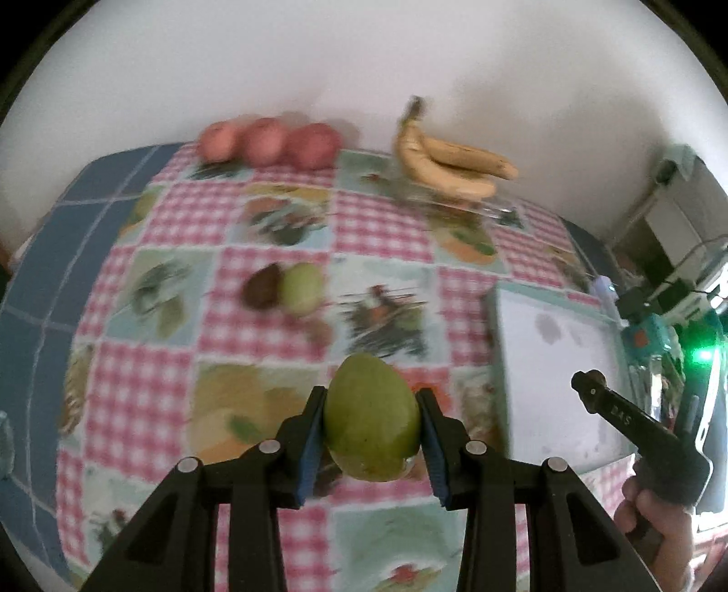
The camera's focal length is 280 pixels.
The green mango is roughly 3 cm across.
The direct distance between the brown fruit located at (263, 287) and the checked tablecloth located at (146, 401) works out to 16 cm.
In the comparison between the white tray and the brown fruit, the closer to the camera is the brown fruit.
The actual distance between the green mango located at (372, 417) and the white tray located at (555, 364) is close to 34 cm.
